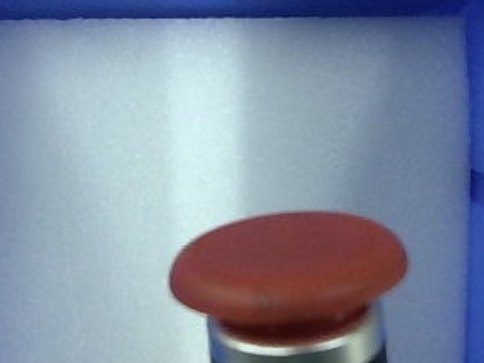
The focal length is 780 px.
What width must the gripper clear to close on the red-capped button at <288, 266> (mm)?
The red-capped button at <288, 266>: about 43 mm.
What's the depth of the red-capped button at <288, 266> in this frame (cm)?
Somewhere near 13.9 cm.
